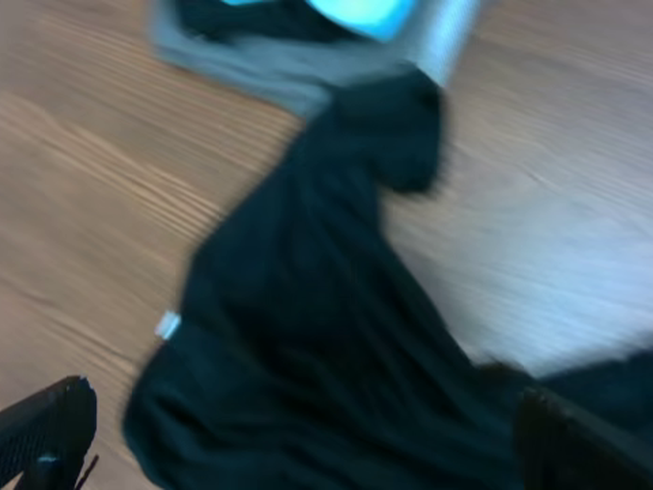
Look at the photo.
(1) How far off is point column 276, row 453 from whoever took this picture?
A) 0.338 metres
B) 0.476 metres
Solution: A) 0.338 metres
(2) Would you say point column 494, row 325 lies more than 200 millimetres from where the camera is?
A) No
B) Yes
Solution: B) Yes
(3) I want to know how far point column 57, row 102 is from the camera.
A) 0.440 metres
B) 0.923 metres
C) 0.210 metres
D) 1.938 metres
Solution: A) 0.440 metres
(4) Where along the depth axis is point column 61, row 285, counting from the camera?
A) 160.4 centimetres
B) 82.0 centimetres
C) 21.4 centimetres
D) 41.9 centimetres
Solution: D) 41.9 centimetres
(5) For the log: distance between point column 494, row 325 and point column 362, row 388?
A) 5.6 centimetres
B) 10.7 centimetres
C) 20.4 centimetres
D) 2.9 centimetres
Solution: B) 10.7 centimetres
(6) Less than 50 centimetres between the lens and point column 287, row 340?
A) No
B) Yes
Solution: B) Yes
